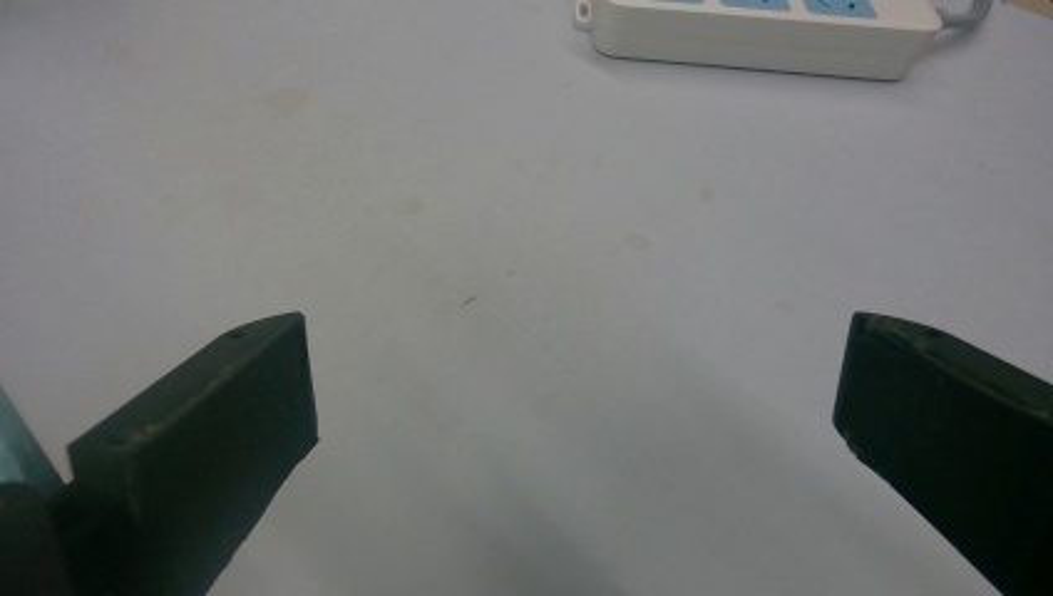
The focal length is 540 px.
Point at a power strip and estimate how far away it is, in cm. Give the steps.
Position in the image: (756, 36)
Edge pixels: (592, 40), (937, 40)
Size in pixels = 937 − 592 = 345 px
Real size ≈ 16.6 cm
Distance from the camera = focal length × real size / size in pixels = 540 × 16.6 / 345 = 26.0 cm
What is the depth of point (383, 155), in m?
0.228
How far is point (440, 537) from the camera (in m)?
0.148
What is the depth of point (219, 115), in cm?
23.6
